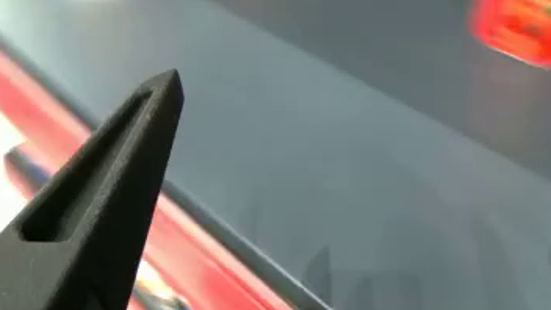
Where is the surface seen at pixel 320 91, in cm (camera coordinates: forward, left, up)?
(29.6, -2.6, 3.7)

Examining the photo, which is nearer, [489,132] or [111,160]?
[111,160]

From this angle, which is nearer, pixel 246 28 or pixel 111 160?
pixel 111 160

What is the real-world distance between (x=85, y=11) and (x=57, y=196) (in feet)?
1.040

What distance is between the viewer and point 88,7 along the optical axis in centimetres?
37.5

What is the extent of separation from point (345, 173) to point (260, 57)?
0.103 metres

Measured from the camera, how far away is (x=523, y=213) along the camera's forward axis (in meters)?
0.232

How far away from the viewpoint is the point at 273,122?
286 millimetres

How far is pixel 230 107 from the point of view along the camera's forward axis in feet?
0.972

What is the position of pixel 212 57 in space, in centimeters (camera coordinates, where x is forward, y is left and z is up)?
(32.6, 3.9, 6.2)

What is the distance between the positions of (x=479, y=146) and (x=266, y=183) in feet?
0.368

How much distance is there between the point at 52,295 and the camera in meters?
0.075

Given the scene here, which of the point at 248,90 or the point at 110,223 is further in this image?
the point at 248,90

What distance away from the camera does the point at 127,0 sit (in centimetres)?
37.6

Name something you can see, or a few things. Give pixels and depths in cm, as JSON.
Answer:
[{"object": "shelf board", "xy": [315, 91], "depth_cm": 29.6}]

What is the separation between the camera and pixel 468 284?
0.706 ft

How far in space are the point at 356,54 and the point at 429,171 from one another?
0.097 metres

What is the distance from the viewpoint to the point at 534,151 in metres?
0.252
